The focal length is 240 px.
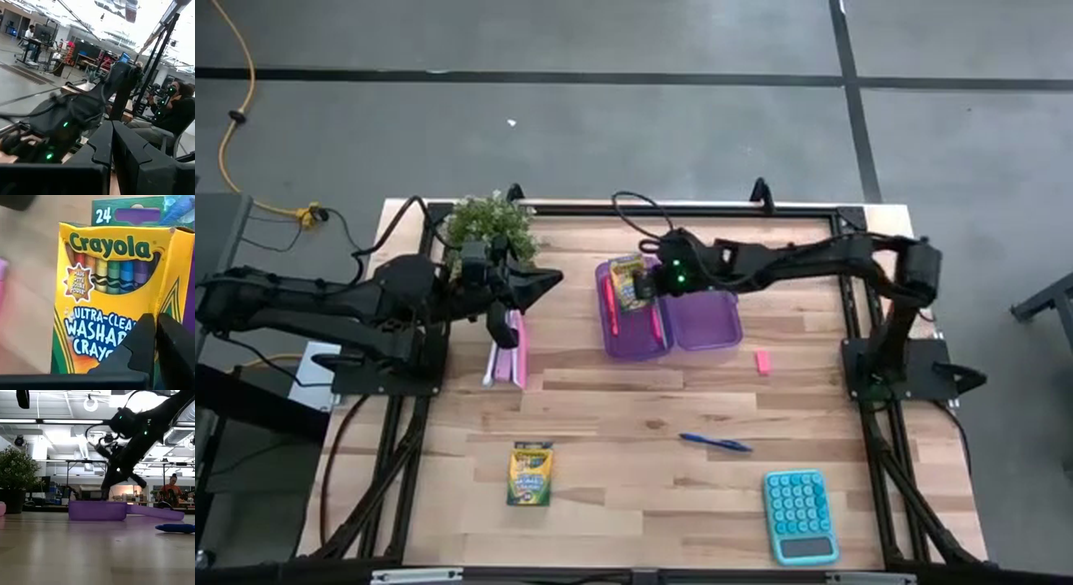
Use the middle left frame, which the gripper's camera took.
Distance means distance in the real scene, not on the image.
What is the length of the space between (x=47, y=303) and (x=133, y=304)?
18.3cm

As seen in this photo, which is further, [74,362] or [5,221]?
[5,221]

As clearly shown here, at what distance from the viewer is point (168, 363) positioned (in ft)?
0.258

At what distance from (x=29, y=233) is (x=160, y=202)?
0.231 m

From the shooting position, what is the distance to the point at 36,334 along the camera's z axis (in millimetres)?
282

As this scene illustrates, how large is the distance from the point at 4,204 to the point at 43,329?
0.572ft

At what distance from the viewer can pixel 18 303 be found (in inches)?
12.26

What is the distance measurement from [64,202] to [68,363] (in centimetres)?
21.6

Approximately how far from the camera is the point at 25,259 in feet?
1.046

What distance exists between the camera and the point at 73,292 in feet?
0.435

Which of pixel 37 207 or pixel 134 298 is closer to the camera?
pixel 134 298

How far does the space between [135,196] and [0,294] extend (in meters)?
0.216

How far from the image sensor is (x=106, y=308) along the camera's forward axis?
12.1cm

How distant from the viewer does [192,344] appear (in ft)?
0.232

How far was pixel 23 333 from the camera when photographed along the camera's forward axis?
0.296m

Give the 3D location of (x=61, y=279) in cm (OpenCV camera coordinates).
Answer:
(-1.9, -0.7, 13.7)

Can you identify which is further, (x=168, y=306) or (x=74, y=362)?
(x=74, y=362)

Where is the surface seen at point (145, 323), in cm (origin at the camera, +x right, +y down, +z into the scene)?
(1.8, 1.2, 8.9)

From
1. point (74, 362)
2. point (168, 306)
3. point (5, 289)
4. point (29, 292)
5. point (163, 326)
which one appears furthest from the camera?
point (5, 289)

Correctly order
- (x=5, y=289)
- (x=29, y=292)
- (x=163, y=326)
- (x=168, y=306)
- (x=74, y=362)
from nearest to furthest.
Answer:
(x=163, y=326) → (x=168, y=306) → (x=74, y=362) → (x=29, y=292) → (x=5, y=289)

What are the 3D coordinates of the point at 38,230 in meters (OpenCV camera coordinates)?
(-0.072, -0.078, 0.313)

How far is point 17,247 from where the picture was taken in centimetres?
33.5

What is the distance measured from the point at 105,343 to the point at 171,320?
41mm
